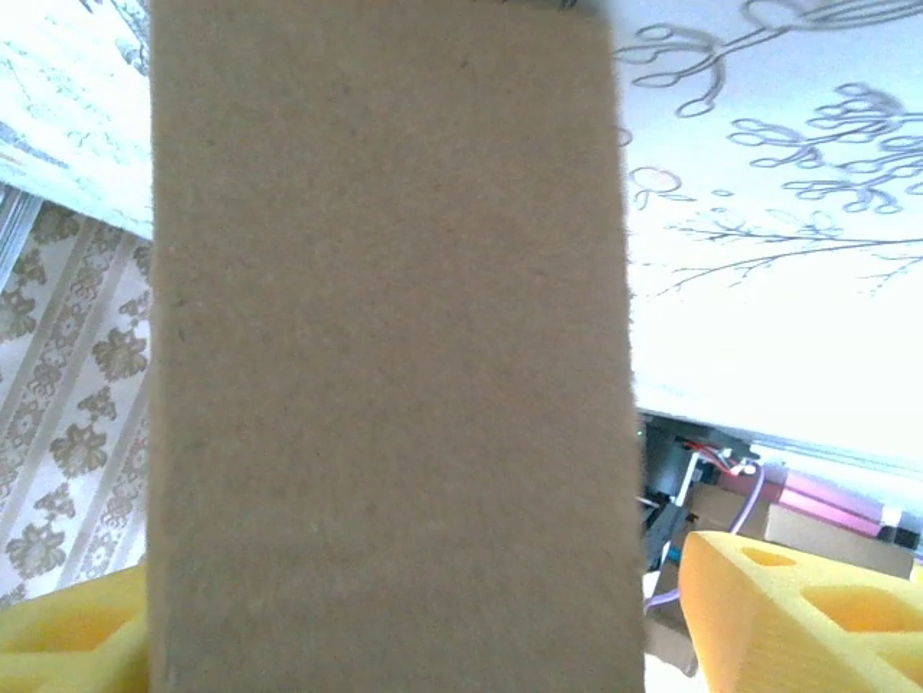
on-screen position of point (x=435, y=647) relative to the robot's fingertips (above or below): Below.
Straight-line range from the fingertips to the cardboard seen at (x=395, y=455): 4.3 cm.
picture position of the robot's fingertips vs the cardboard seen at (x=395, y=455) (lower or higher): Lower.
